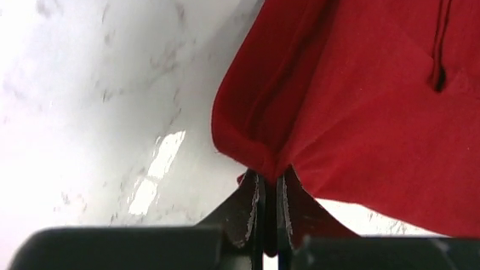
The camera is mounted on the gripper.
(1) If the gripper were to line up with the cloth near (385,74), would it shift left or right?
Options: left | right
Solution: right
(2) How far forward is the cloth, measured from the fingertips along where the gripper points?
Options: 34.9 cm | 8.0 cm | 3.8 cm | 16.7 cm
Solution: 8.0 cm
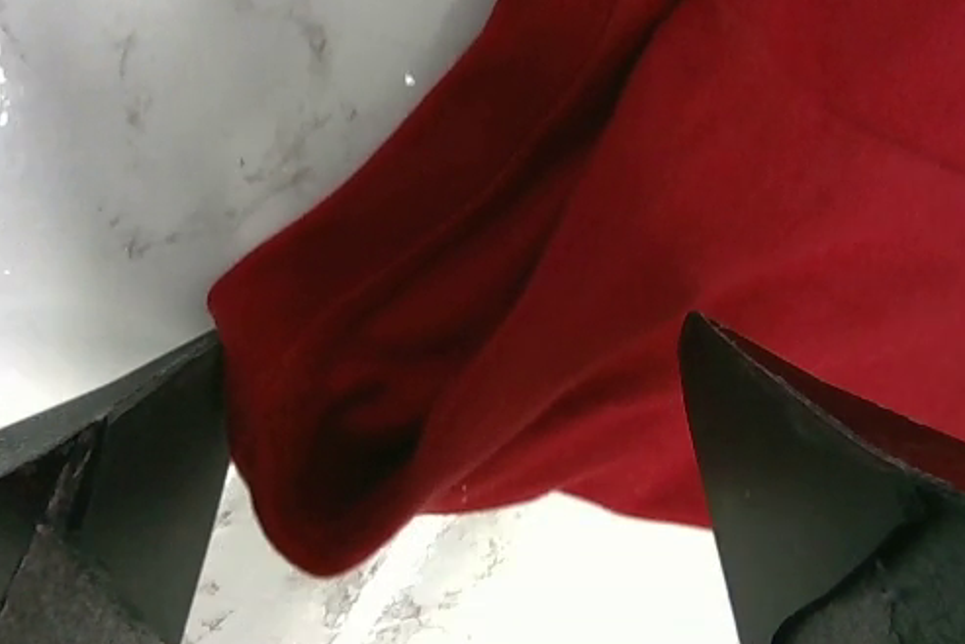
(3) If the gripper were to line up with the cloth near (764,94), would it shift left or right?
Options: right | left
Solution: right
(4) How far forward is the cloth, measured from the fingertips along where the gripper points?
Options: 6.2 cm | 4.2 cm | 2.9 cm
Solution: 2.9 cm
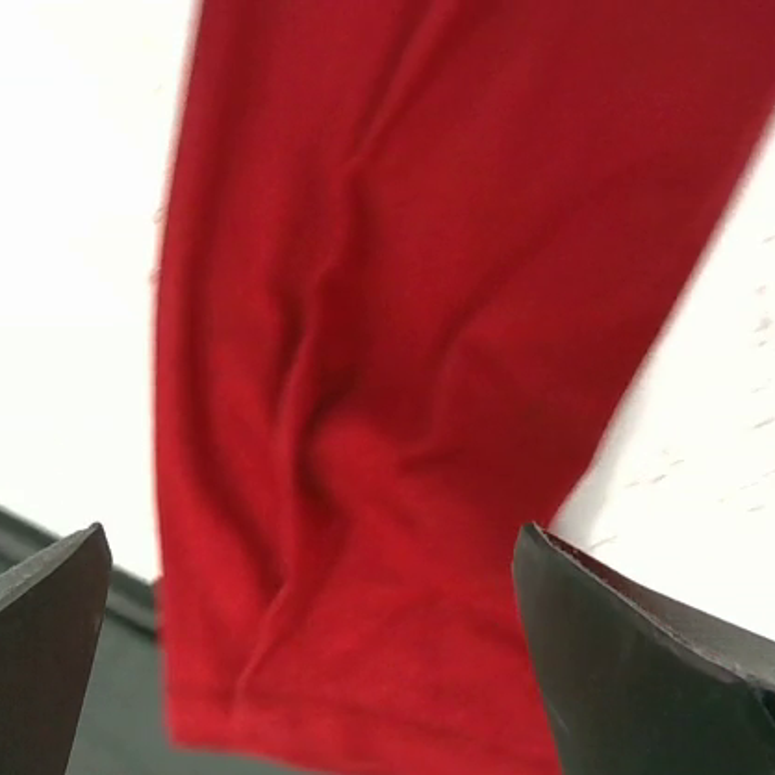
(5) If the gripper were to line up with the cloth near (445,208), would it shift left or right?
Options: left | right
Solution: right
(6) How far forward is the cloth, measured from the fingertips along where the gripper points?
Options: 14.7 cm | 3.3 cm | 7.0 cm
Solution: 14.7 cm
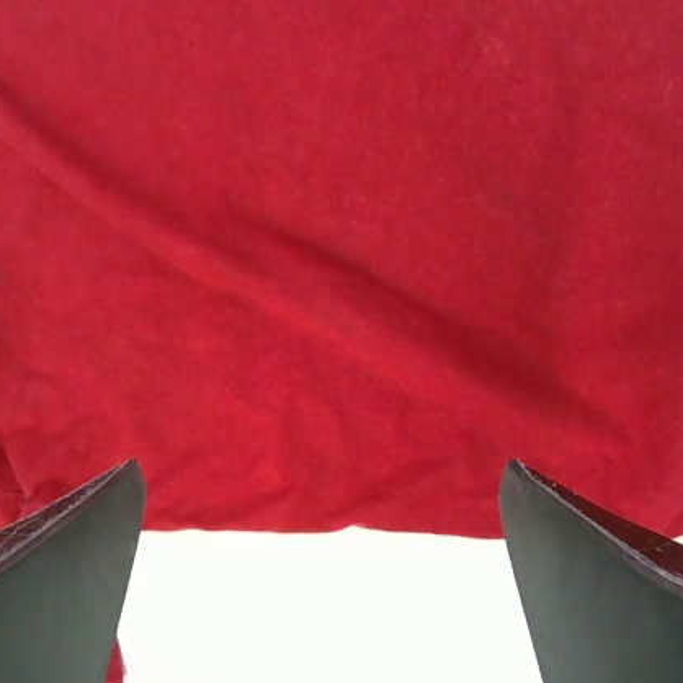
(7) How far forward is the cloth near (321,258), measured from the fingertips along where the gripper points?
Options: 10.5 cm | 15.3 cm
Solution: 15.3 cm
